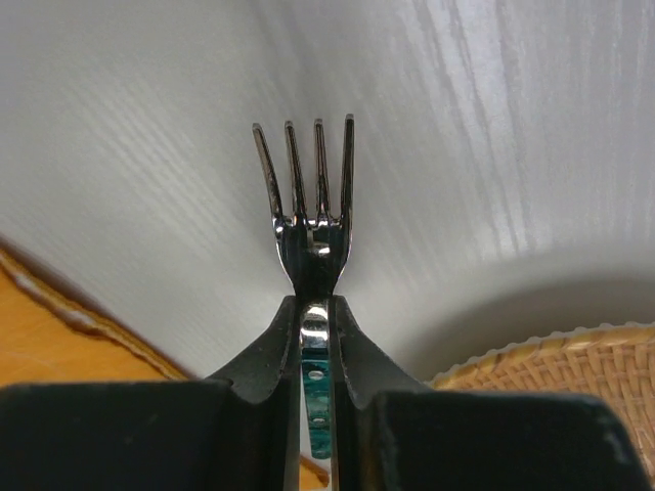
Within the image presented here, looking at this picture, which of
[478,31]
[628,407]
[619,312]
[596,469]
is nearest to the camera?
[596,469]

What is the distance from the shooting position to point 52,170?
122 mm

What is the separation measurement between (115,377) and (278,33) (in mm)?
180

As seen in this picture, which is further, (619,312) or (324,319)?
(619,312)

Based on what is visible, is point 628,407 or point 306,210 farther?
point 628,407

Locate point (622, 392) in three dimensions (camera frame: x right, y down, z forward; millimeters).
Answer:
(135, 66, 181)

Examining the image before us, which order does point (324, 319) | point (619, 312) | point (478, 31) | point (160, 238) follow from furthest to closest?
1. point (619, 312)
2. point (160, 238)
3. point (324, 319)
4. point (478, 31)

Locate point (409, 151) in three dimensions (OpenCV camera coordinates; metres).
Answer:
(0.024, -0.028, 0.116)

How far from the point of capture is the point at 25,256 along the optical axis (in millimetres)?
147

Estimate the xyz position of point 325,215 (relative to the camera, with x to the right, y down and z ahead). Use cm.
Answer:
(0.0, -1.0, 12.3)

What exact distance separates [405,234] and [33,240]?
13.2cm

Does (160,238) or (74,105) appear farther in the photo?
(160,238)

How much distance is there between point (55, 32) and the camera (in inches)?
3.82

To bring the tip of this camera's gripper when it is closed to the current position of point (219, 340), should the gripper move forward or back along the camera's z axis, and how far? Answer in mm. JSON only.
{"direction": "forward", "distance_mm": 30}

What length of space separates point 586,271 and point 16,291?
214 millimetres

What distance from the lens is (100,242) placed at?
14.2cm

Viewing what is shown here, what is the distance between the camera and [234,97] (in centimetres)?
10.7

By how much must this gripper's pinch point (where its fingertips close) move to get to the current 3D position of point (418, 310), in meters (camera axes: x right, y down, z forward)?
(0.041, 0.005, 0.014)

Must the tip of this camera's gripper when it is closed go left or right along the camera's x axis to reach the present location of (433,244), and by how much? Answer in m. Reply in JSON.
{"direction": "right", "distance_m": 0.041}

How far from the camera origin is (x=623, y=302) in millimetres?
157

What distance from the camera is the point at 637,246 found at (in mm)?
138

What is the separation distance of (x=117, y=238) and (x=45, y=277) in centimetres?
4.1

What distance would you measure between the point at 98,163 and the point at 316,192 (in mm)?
67

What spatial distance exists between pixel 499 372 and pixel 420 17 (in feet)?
0.449

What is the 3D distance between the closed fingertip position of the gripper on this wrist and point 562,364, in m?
0.104

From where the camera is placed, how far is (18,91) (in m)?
0.107

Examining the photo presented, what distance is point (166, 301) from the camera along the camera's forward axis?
16.2 centimetres
